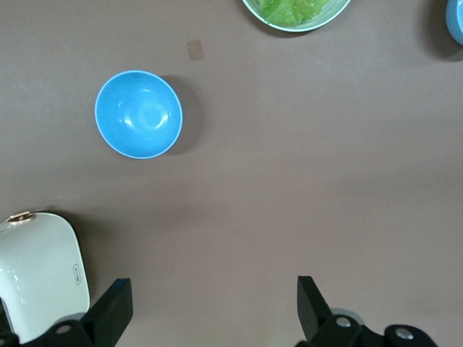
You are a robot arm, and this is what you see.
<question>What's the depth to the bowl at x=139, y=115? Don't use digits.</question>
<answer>four hundred eighty-one millimetres</answer>
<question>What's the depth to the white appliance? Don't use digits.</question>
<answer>four hundred thirty-three millimetres</answer>
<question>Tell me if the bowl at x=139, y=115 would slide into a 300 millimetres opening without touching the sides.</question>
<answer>yes</answer>
